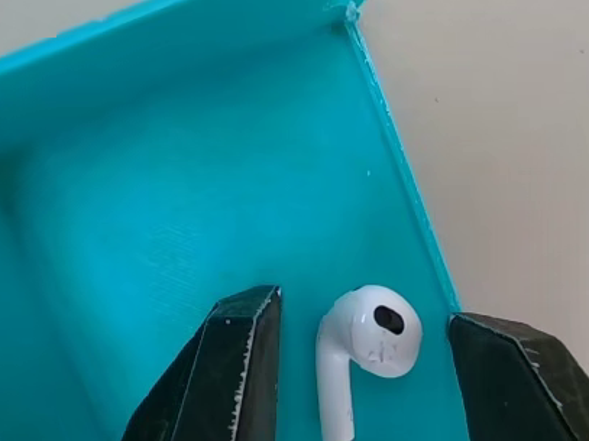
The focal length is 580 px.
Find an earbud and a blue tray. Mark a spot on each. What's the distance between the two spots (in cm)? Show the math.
Earbud: at (371, 327), depth ≈ 10.3 cm
Blue tray: at (194, 148), depth ≈ 11.0 cm
Offset across the image ≈ 4.8 cm
Depth offset = 11.0 - 10.3 = 0.7 cm
Distance = sqrt(offset across the image^2 + depth offset^2) = sqrt(4.8^2 + 0.7^2) = 4.9 cm
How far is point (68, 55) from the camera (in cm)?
7.5
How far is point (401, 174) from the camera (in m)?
0.114
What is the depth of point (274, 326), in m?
0.106
